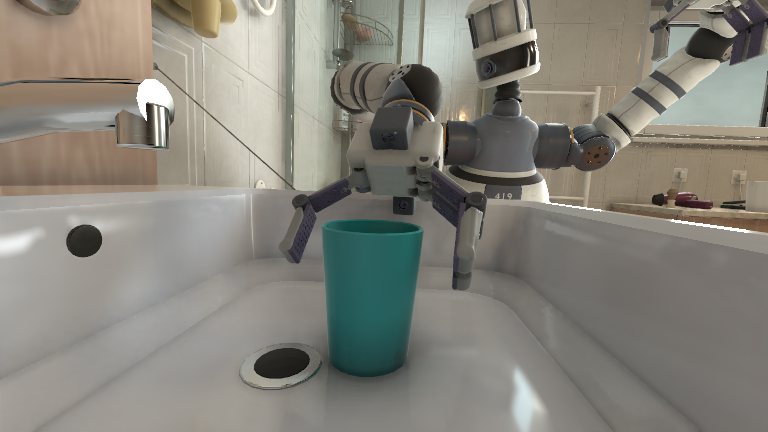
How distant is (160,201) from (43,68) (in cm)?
19.6

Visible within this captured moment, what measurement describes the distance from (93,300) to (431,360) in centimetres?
23.1

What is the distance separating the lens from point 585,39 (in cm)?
190.4

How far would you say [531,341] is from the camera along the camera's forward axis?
0.26 meters

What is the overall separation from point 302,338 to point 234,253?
16.5 cm

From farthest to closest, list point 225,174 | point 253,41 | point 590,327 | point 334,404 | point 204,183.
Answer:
1. point 253,41
2. point 225,174
3. point 204,183
4. point 590,327
5. point 334,404

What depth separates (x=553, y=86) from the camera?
1.95 metres

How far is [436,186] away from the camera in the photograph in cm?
25.6

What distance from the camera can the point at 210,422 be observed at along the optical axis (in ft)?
0.54

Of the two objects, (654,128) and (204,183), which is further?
(654,128)

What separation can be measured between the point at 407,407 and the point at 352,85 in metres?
0.40

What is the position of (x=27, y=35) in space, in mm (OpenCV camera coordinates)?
(-329, -167, 288)

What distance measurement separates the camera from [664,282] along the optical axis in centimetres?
17.3

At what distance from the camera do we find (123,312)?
22.3 centimetres

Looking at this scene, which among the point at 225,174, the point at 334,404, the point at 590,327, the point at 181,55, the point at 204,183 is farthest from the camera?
the point at 225,174

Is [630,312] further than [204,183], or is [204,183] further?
[204,183]

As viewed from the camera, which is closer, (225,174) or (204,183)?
(204,183)

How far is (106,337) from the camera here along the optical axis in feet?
0.68

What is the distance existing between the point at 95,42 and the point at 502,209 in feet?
1.68

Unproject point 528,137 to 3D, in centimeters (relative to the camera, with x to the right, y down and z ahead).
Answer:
(35.4, -19.2, 76.4)

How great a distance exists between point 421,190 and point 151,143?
0.20 meters

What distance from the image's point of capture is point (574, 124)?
6.428 feet

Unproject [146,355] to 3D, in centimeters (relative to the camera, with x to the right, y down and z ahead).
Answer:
(-16.5, 9.7, 21.7)
